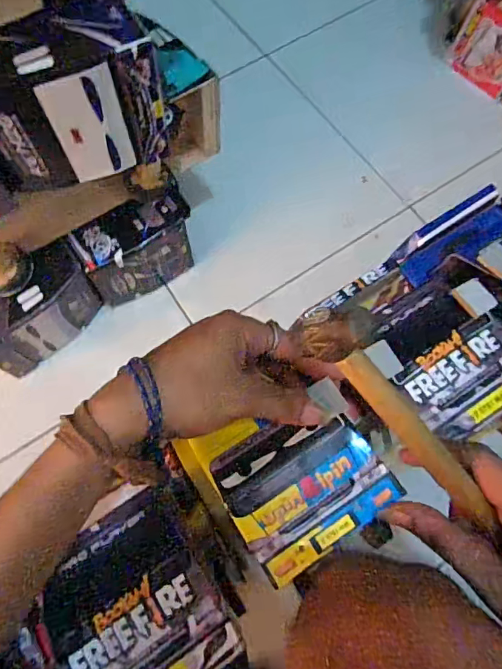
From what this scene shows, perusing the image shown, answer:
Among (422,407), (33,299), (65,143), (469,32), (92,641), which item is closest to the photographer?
(92,641)

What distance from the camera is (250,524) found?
1.018 ft

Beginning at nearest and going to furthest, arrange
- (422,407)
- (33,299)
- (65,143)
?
(422,407), (65,143), (33,299)

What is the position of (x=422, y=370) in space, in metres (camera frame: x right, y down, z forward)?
(0.117, 0.022, 0.345)

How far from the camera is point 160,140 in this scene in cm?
42.2

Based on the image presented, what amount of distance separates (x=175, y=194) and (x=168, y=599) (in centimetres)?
45.2

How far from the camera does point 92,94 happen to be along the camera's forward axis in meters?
0.344

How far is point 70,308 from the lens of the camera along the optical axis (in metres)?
0.592

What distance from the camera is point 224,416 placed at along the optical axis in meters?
0.290

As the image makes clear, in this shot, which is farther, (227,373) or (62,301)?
(62,301)

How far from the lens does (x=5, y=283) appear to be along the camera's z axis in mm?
526

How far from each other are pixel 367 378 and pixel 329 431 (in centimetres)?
8.3

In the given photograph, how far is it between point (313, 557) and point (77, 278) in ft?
1.410

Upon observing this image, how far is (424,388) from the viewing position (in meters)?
0.342

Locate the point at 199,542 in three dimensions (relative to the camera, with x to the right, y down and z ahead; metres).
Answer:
(-0.034, 0.128, 0.307)

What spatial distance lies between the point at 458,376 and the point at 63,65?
0.365 metres

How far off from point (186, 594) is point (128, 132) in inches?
14.14

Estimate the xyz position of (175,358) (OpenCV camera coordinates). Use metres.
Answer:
(-0.047, 0.013, 0.280)

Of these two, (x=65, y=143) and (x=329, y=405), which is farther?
(x=65, y=143)

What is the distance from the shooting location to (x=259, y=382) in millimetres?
300

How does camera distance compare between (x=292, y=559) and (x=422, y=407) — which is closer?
(x=292, y=559)

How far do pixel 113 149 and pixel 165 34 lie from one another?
7.56 inches

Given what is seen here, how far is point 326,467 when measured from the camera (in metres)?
0.320
